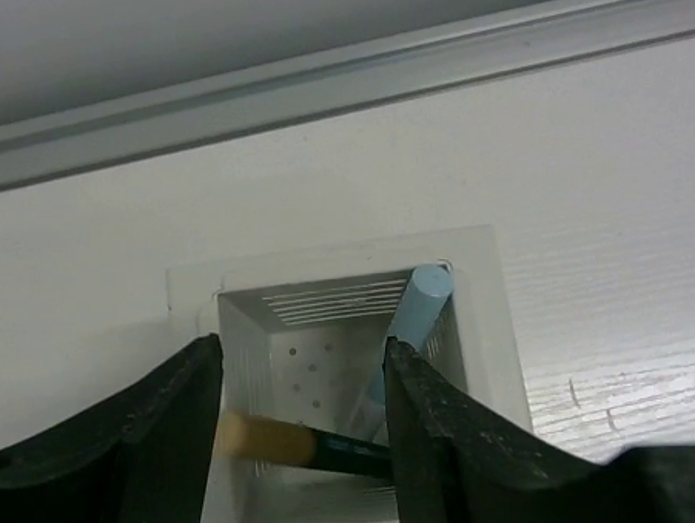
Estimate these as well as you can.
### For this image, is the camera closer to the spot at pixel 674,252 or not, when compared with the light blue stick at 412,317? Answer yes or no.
no

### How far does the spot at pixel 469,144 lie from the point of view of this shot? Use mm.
338 millimetres

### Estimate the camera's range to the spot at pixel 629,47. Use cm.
35.9 centimetres

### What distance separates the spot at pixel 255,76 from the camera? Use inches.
14.6 inches

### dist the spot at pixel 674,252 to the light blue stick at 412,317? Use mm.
198 millimetres

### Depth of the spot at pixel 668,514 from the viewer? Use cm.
3.3 centimetres

